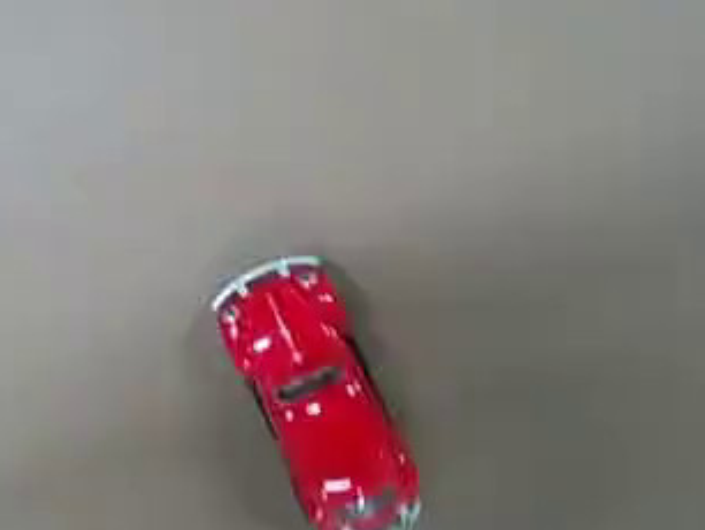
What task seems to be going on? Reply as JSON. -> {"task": "unclear, possibly approaching a red toy car to pick it up"}
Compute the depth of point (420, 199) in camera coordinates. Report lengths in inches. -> 14 inches.
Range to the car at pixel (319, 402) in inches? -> 13 inches.
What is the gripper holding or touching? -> No gripper is visible in the photo, so I can't see it holding or touching anything.
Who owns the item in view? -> I can't tell who owns it from the photo.
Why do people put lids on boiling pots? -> A lid traps heat and steam, so the water boils faster and uses less energy.
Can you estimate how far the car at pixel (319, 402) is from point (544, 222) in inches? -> 4 inches.
